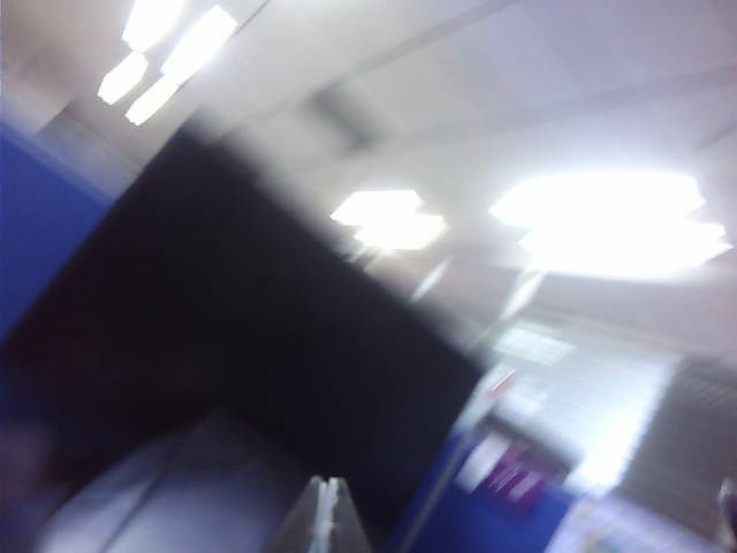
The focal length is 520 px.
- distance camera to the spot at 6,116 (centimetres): 63.8
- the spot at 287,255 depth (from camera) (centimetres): 68.8
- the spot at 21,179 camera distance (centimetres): 65.8
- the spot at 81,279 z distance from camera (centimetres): 57.8
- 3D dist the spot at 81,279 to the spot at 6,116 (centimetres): 24.3
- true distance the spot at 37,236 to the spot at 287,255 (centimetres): 31.8
